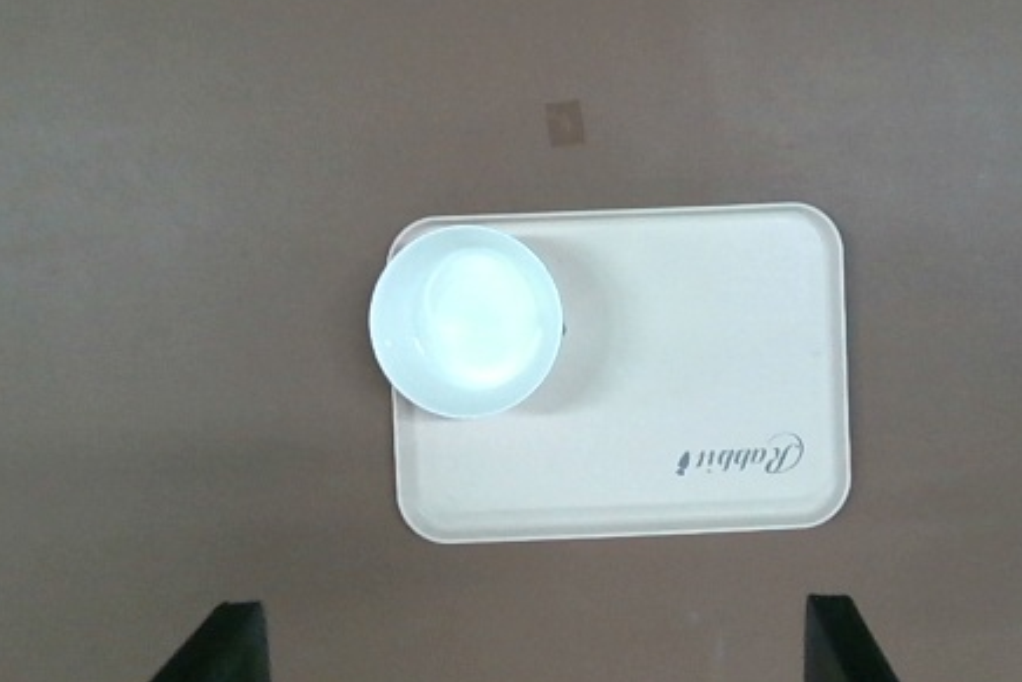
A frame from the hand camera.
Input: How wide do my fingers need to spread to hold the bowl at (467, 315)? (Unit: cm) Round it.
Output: About 12 centimeters
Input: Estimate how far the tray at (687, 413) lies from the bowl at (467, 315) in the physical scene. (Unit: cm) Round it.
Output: About 16 centimeters
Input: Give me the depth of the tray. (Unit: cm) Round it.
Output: About 62 centimeters
